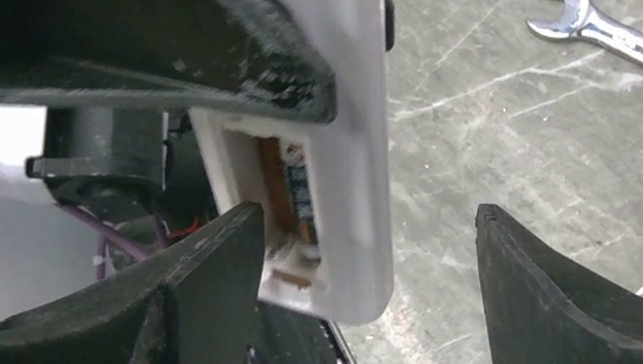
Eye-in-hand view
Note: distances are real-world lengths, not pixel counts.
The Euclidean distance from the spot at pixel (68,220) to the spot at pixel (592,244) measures 45.7 cm.
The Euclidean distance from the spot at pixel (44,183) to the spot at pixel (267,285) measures 24.9 cm.
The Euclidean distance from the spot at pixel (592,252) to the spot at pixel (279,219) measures 26.5 cm.
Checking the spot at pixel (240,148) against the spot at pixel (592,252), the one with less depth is the spot at pixel (240,148).
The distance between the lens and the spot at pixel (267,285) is 16.8 cm.
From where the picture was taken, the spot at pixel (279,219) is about 15.8 cm away.
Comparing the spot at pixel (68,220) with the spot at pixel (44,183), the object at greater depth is the spot at pixel (68,220).
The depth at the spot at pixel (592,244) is 34.8 cm.
